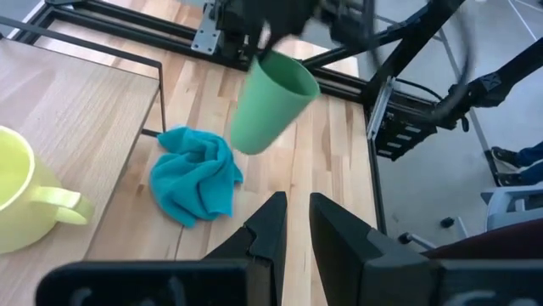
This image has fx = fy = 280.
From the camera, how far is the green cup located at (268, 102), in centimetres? roughly 30.6 cm
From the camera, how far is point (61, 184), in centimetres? roughly 28.7 cm
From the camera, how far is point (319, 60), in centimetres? roughly 61.7 cm
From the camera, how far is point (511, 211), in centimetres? roughly 122.0 cm
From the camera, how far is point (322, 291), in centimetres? roughly 45.7 cm
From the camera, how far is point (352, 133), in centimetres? roughly 65.6 cm
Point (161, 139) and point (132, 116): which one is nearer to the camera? point (132, 116)
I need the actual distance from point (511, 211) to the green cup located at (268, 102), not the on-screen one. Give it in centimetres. roughly 144.2 cm
